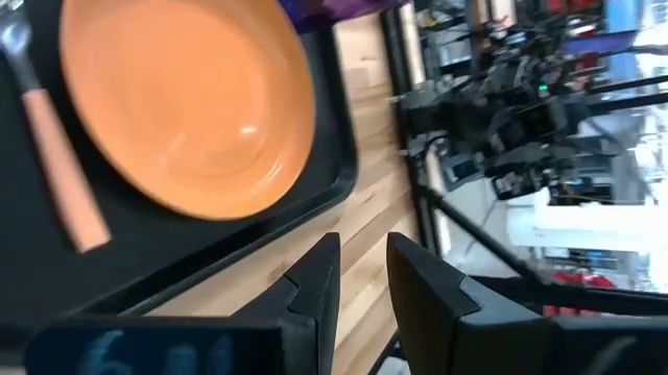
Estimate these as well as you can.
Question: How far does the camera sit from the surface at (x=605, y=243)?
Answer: 431.1 centimeters or so.

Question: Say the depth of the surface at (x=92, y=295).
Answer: Somewhere near 24.8 centimeters.

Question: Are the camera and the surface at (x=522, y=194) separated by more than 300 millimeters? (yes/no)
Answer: yes

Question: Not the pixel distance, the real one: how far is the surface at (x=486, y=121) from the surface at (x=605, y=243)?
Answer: Roughly 509.5 centimeters.

